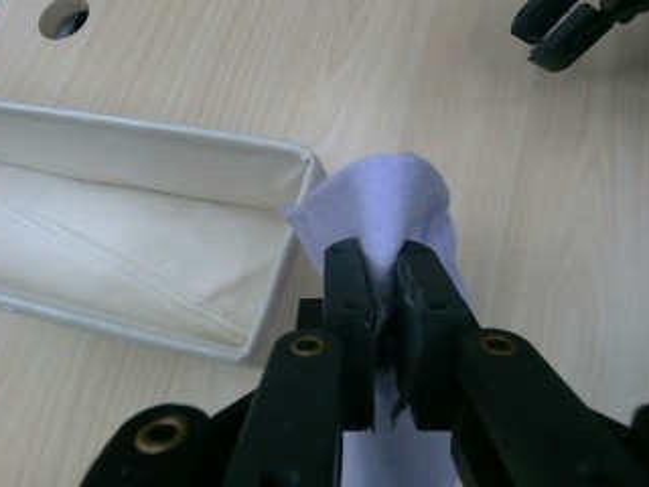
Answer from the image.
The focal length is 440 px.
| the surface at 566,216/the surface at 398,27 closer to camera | The surface at 566,216 |
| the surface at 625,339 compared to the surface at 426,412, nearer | The surface at 426,412 |
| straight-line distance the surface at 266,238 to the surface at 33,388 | 19 cm |
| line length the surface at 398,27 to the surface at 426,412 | 33 cm |
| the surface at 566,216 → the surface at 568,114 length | 7 cm |
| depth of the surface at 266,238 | 29 cm |
